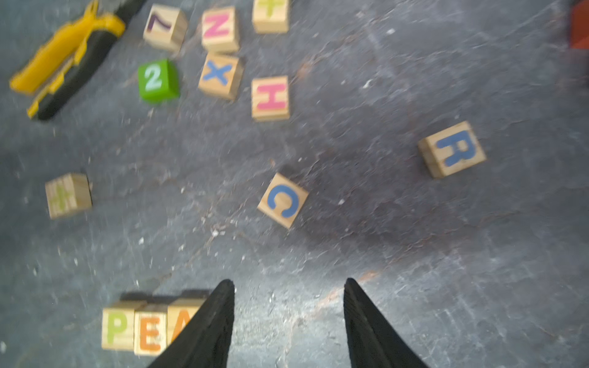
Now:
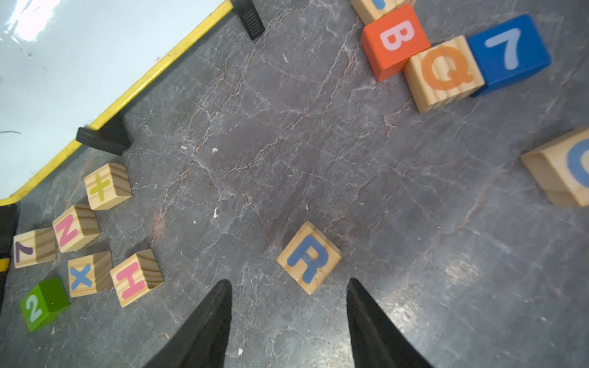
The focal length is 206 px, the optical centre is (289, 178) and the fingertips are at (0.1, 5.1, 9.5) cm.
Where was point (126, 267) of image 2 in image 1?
[272, 84]
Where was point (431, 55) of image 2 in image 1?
out of view
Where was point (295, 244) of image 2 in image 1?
[449, 133]
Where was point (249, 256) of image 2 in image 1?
[384, 132]
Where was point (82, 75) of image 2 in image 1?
out of view
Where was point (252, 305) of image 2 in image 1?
[369, 171]
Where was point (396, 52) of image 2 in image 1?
out of view
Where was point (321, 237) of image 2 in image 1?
[474, 137]
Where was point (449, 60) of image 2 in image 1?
out of view
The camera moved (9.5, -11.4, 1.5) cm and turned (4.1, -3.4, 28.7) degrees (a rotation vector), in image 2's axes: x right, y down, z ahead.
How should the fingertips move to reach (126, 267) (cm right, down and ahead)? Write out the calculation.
In image 1: (272, 84)
Lens distortion: small, but non-square pixels can throw off triangulation
Depth by eye: about 16.4 cm
Right of the camera: about -13.0 cm
Down from the camera: about 6.6 cm
From the fingertips = (right, down, depth) - fingertips = (-13.0, 6.6, 16.4) - (0.1, 5.1, 9.5) = (-13.1, 1.5, 6.9) cm
Would closing now pinch that exact spot? no
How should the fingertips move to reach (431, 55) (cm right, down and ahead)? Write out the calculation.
In image 1: out of view, so can't triangulate
Depth by eye: about 12.1 cm
Right of the camera: about 8.3 cm
Down from the camera: about -6.7 cm
From the fingertips = (right, down, depth) - fingertips = (8.3, -6.7, 12.1) - (0.1, 5.1, 9.5) = (8.2, -11.8, 2.6) cm
Would closing now pinch that exact spot? no
